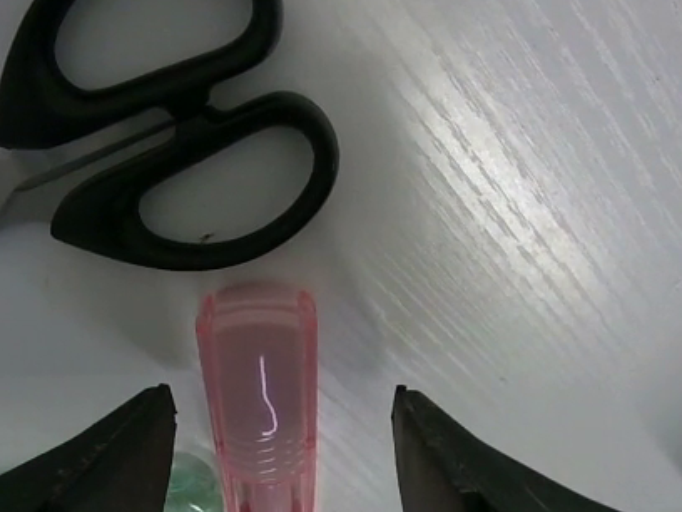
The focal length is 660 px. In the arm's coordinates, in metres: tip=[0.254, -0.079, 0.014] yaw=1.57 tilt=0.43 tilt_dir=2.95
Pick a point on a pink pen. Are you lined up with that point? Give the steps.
Pink pen: at (258, 420)
Where the gripper would land: (280, 391)
Offset right in the picture ≈ -0.006 m
Offset up in the picture ≈ -0.008 m
Picture right, in the arm's axes = (cos(yaw), sin(yaw)) = (cos(1.57), sin(1.57)) = (0.001, 1.000)
Picture up, in the arm's axes = (-sin(yaw), cos(yaw)) = (-1.000, 0.001)
Move = offset right × picture right + offset up × picture up = -0.006 × (0.001, 1.000) + (-0.008) × (-1.000, 0.001) = (0.008, -0.006) m
New position = tip + move = (0.254, -0.079) + (0.008, -0.006) = (0.262, -0.085) m
Distance to move = √(0.008² + (-0.006)²) = 0.010 m
Lined up (within 0.02 m)? 0.010 < 0.02, so yes
